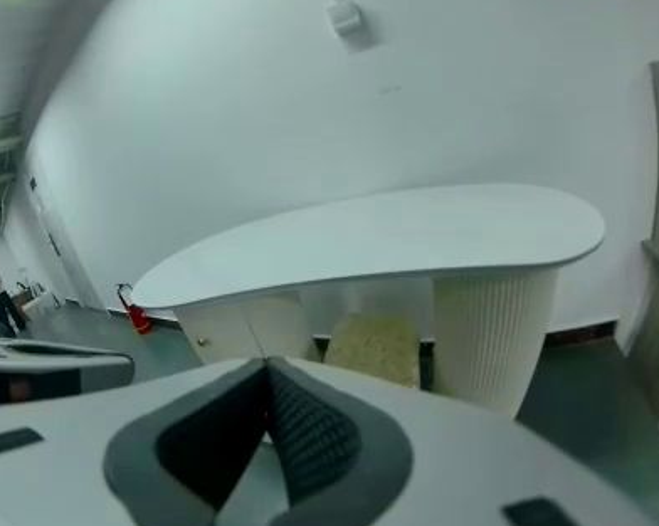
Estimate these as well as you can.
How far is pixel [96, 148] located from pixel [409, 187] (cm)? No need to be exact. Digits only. 180
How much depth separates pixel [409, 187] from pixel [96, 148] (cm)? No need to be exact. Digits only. 26
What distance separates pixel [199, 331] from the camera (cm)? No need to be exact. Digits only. 61
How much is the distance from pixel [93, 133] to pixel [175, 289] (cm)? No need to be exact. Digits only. 148
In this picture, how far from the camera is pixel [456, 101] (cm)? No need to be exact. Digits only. 65
